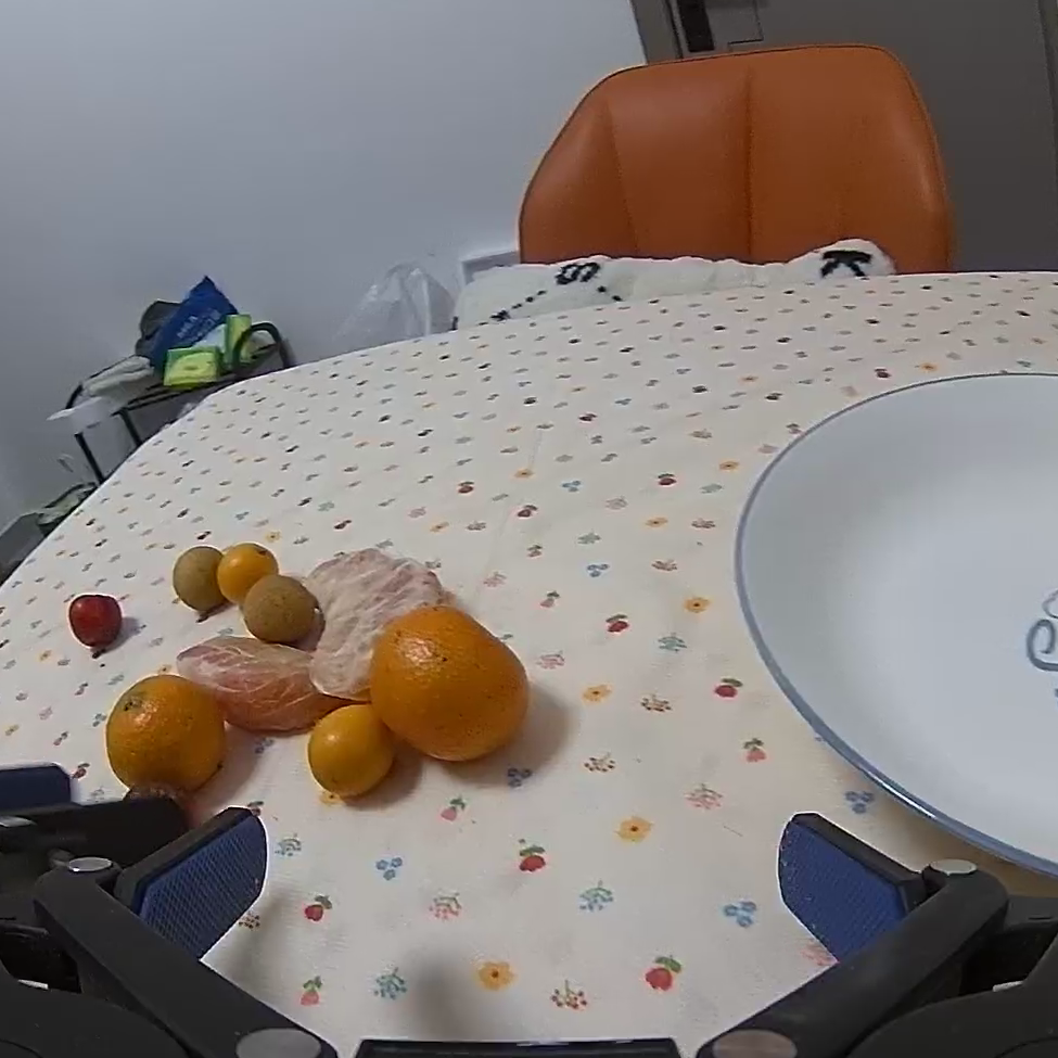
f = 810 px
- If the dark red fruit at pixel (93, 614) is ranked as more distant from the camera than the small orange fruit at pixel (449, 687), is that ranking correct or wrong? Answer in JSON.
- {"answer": "correct"}
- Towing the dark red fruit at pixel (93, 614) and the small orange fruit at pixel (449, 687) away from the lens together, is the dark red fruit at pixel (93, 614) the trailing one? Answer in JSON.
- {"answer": "no"}
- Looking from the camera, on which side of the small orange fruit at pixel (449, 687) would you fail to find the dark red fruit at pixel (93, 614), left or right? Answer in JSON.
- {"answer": "right"}
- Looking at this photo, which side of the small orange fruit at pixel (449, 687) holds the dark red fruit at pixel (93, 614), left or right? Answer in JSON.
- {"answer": "left"}
